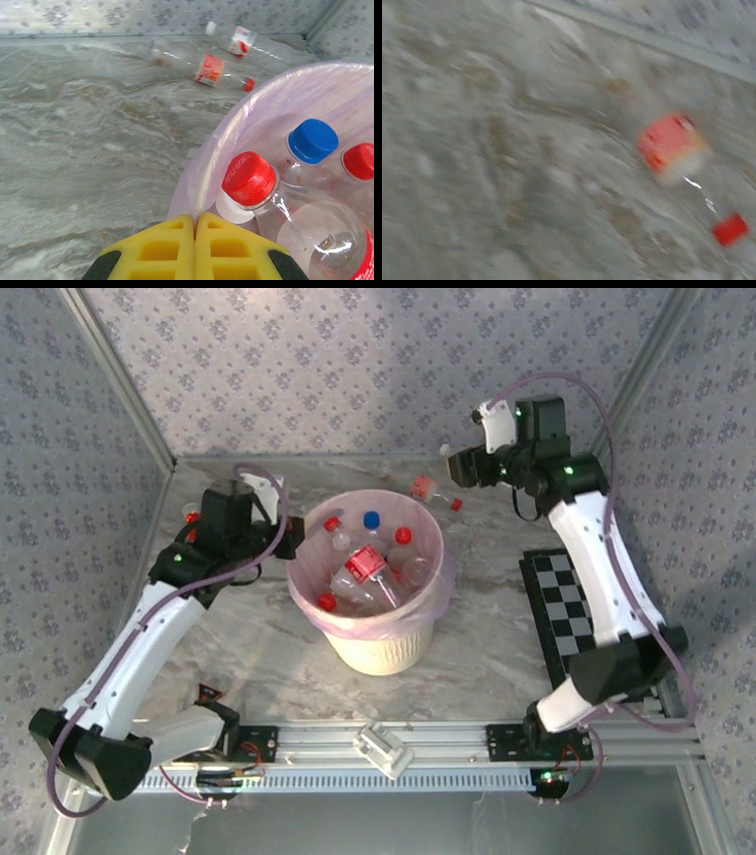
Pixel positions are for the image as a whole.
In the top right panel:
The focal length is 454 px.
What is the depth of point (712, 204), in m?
0.45
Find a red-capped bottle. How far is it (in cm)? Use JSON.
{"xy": [676, 149], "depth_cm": 42.0}
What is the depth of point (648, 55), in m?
0.55
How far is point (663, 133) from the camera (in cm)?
42.8
